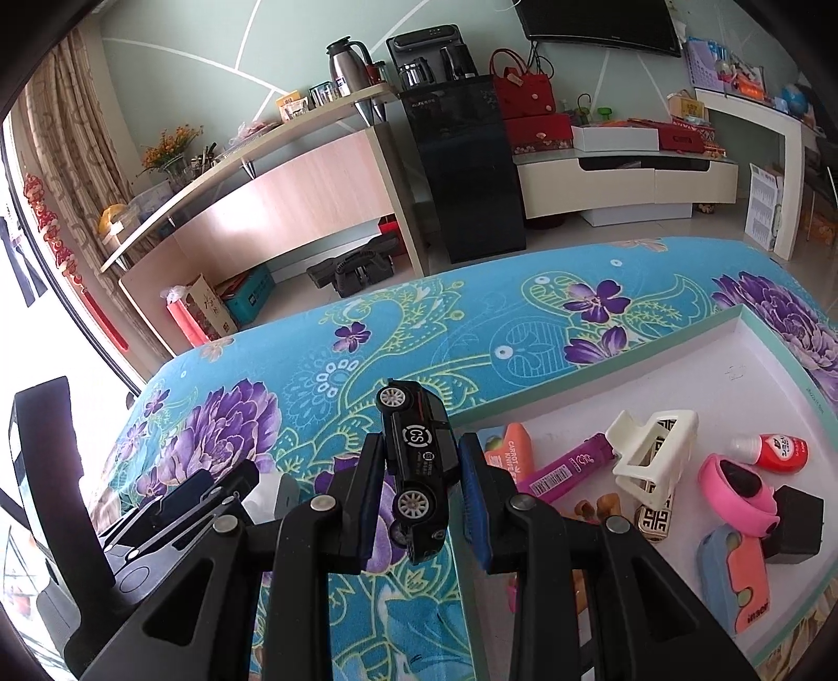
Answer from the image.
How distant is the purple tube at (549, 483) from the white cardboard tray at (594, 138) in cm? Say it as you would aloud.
one hundred thirty-seven centimetres
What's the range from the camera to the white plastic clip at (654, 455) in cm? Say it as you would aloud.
fourteen centimetres
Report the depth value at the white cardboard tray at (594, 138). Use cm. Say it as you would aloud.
ninety-one centimetres
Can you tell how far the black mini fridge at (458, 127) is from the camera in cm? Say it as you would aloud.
eighty-seven centimetres
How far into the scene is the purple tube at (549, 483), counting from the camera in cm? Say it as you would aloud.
fifteen centimetres
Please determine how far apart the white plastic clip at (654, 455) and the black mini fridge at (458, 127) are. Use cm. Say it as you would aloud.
one hundred eleven centimetres
